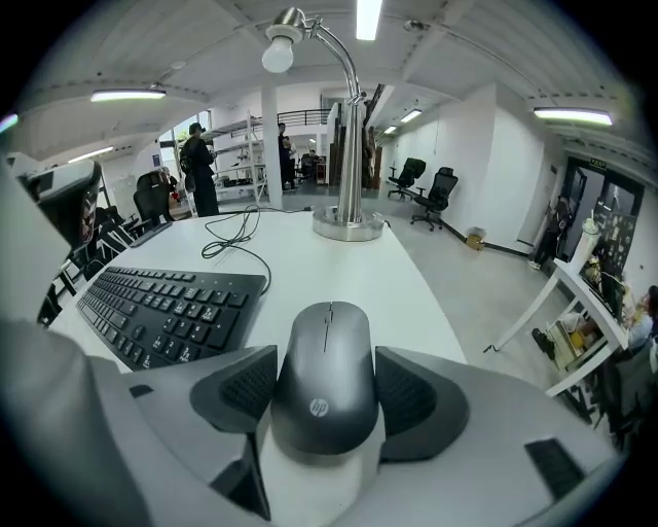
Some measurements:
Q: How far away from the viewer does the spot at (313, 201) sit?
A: ~3.32 metres
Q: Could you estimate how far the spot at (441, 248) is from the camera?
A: ~2.08 metres
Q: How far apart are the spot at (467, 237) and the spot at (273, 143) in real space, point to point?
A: ~4.07 metres
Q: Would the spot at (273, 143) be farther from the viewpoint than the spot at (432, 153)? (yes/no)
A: no
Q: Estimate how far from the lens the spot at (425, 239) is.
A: ~2.29 metres
